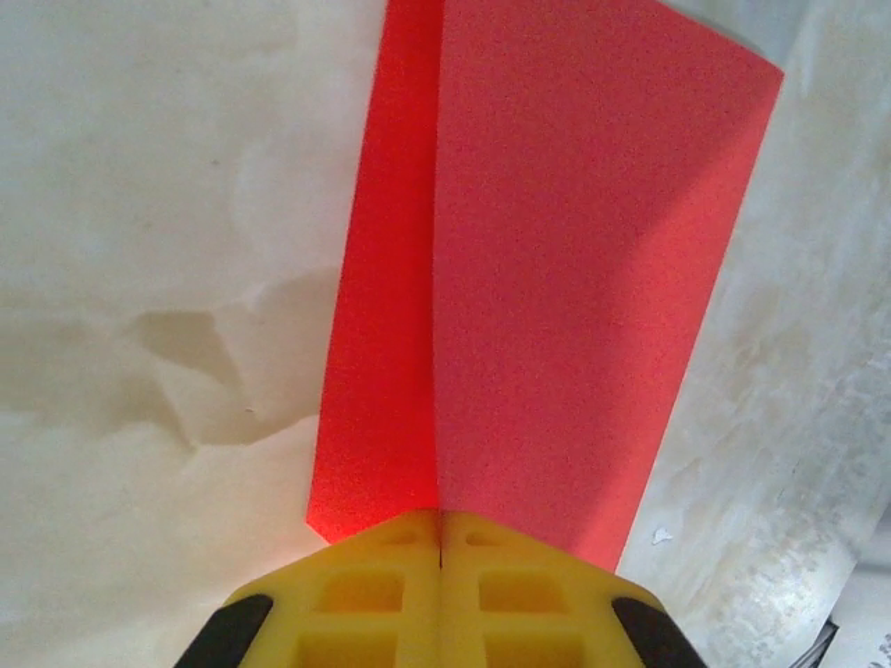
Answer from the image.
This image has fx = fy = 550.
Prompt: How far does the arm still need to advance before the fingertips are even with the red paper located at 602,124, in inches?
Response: The fingertips would draw level with the red paper located at 602,124 after a forward move of 1.3 in.

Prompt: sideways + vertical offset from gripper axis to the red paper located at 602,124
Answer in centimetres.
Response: The alignment correction needed for the red paper located at 602,124 in the gripper frame is 2.8 cm to the right and 6.4 cm up.

